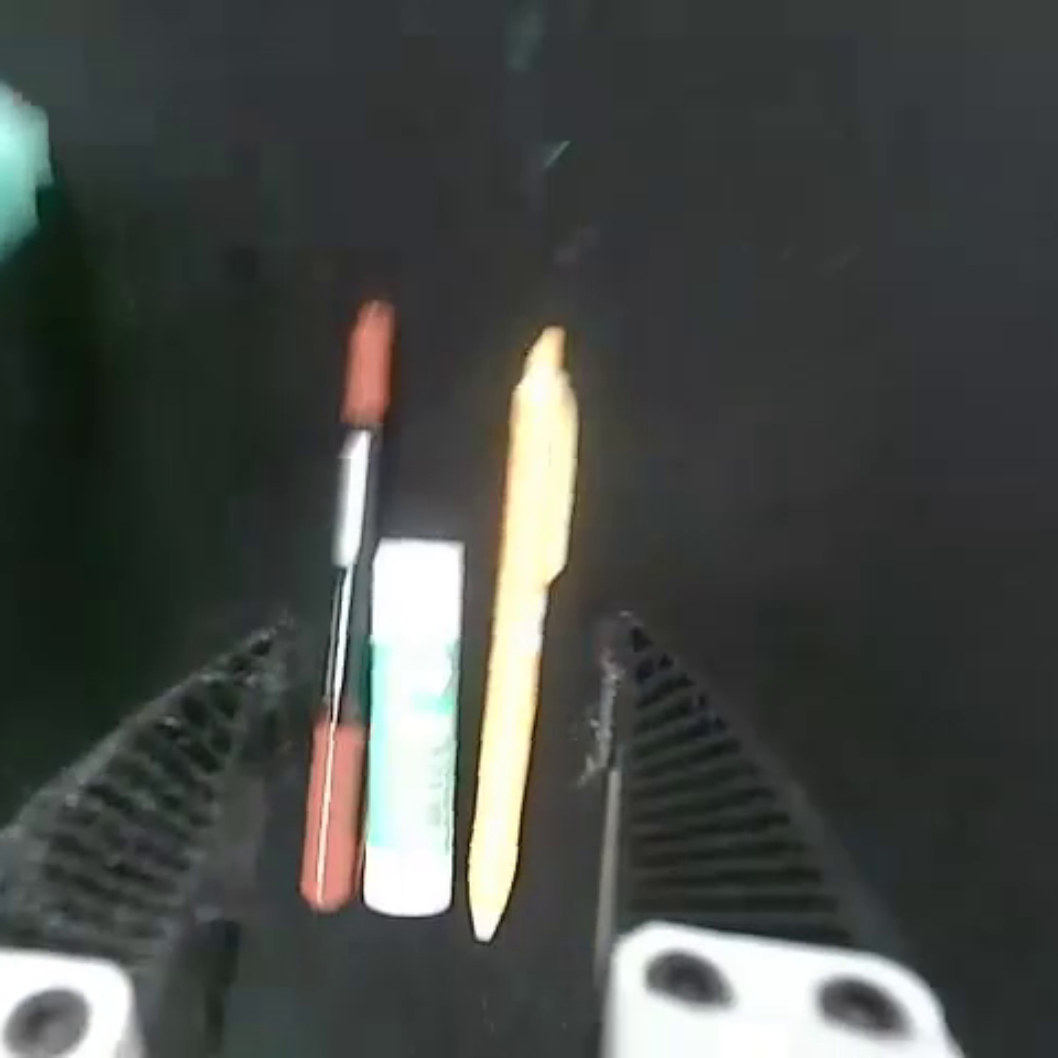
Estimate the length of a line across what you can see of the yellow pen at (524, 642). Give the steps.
Actual size ~ 14.5 cm
Endpoints: (497, 930), (554, 326)
Apparent size = sqrt((554 - 497)**2 + (930 - 326)**2) = 607 px
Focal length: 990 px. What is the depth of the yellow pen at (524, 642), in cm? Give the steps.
Depth = focal length * actual size / apparent size = 990 * 14.5 / 607 = 23.6 cm
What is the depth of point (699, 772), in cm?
10.3
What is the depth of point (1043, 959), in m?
0.249
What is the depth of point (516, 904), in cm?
23.3
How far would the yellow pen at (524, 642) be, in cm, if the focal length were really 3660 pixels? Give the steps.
Depth = focal length * actual size / apparent size = 3660 * 14.5 / 607 = 87.4 cm
